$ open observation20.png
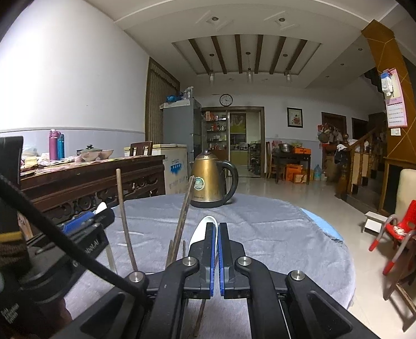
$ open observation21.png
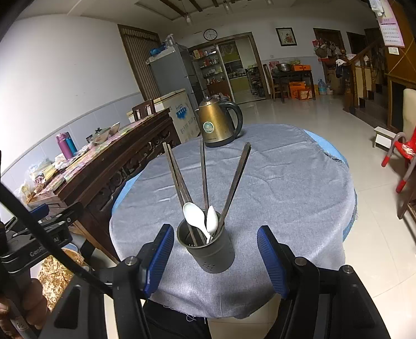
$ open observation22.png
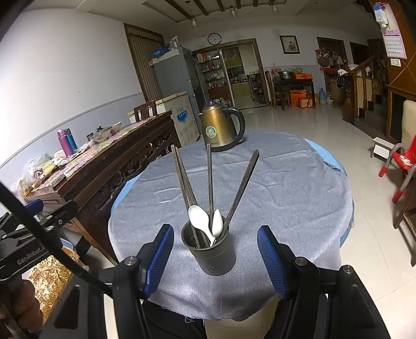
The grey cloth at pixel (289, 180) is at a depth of 0.5 metres.
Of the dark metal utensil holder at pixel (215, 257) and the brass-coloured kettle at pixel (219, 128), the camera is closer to the dark metal utensil holder.
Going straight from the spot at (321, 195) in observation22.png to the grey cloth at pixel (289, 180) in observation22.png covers 0.1 metres.
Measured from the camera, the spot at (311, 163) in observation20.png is 4.3 metres away.
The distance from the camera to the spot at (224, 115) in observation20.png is 4.9 metres.
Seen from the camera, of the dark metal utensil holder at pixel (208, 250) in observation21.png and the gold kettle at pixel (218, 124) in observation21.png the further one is the gold kettle.
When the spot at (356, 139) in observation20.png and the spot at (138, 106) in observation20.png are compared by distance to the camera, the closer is the spot at (138, 106) in observation20.png.
